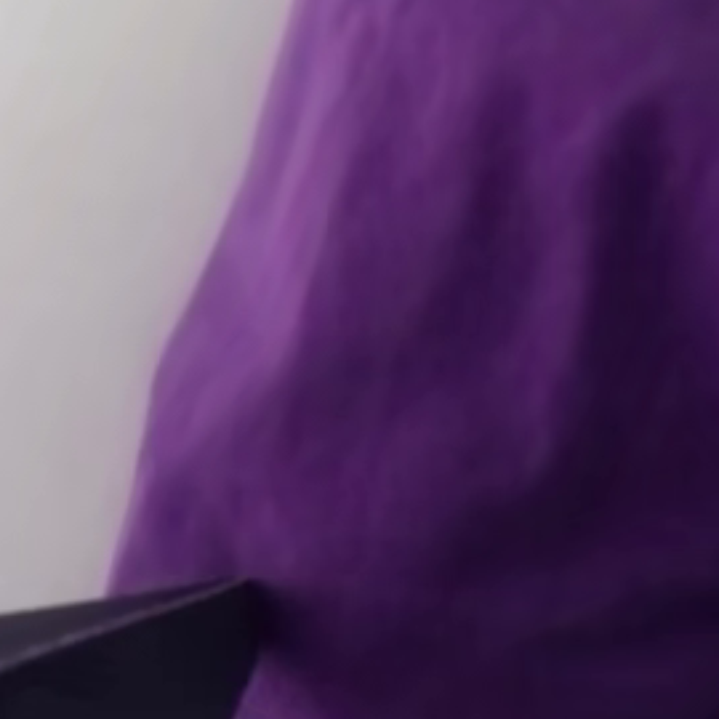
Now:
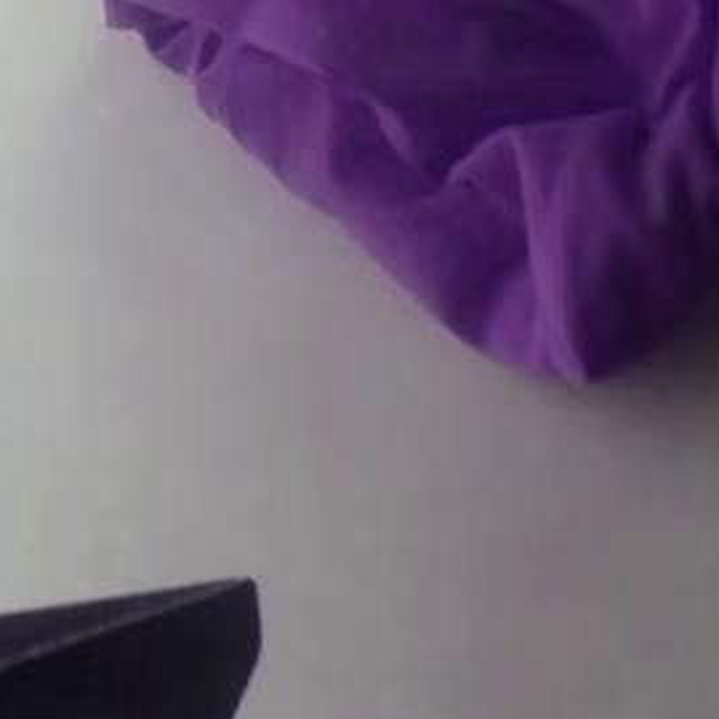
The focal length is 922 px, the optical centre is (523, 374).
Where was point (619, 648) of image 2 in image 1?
out of view
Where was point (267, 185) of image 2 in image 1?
out of view
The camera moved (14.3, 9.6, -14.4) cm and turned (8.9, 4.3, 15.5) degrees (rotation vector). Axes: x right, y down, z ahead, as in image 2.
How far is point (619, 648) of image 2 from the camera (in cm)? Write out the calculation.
In image 1: out of view, so can't triangulate
Estimated depth ≈ 20.6 cm
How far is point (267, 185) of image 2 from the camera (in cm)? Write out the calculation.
In image 1: out of view, so can't triangulate
Estimated depth ≈ 27.8 cm
